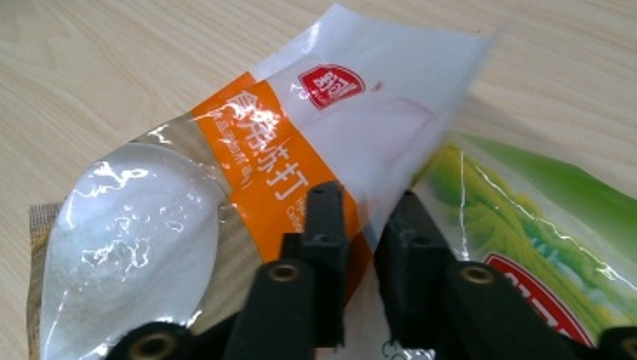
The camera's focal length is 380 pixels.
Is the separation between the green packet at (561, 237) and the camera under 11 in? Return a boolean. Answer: true
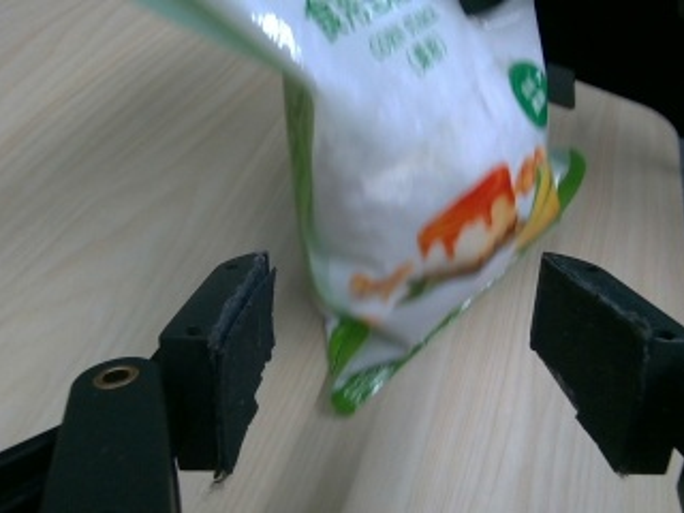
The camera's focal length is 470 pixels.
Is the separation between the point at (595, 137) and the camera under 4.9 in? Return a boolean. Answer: false
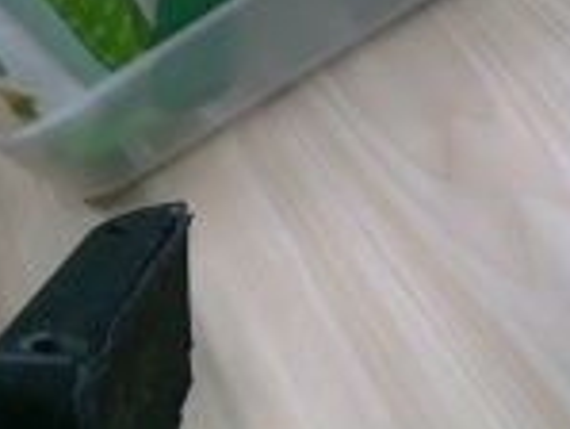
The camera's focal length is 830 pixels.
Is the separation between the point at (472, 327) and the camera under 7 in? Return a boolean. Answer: false
